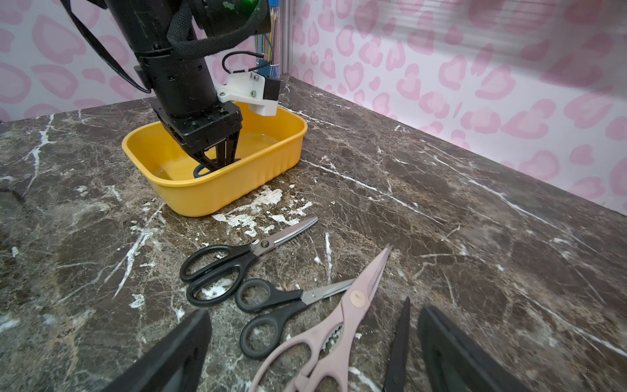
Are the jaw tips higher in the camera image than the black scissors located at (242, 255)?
No.

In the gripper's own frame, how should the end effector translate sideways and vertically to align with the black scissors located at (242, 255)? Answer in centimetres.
left 7.9, down 7.9

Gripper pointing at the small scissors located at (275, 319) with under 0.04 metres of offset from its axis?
No.

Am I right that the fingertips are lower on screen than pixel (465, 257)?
Yes.

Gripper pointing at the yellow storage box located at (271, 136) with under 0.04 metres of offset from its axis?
No.

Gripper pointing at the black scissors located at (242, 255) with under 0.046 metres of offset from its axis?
No.

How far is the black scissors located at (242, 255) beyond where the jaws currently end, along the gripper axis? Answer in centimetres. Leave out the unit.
13.2

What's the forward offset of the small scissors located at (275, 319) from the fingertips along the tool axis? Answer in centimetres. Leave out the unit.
7.2

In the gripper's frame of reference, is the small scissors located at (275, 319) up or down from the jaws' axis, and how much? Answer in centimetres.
down 9.8

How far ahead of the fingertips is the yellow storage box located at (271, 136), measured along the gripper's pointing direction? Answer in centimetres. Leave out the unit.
38.0

